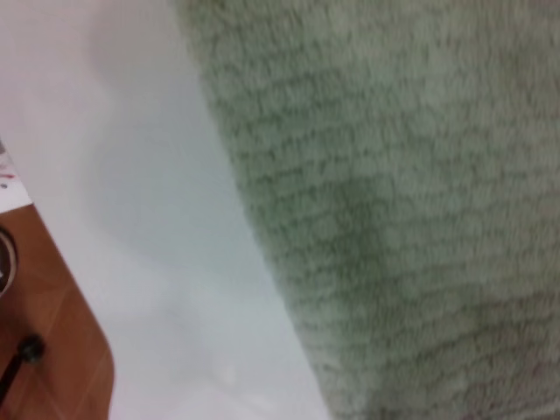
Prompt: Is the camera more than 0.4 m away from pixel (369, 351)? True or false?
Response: false

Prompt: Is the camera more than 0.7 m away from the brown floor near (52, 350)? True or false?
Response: true

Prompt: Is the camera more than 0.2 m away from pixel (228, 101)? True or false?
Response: false

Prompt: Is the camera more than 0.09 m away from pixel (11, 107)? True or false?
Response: true

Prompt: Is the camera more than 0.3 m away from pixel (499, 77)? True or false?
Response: false

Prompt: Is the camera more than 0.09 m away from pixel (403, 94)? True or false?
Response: true

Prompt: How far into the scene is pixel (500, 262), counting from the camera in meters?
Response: 0.168 m

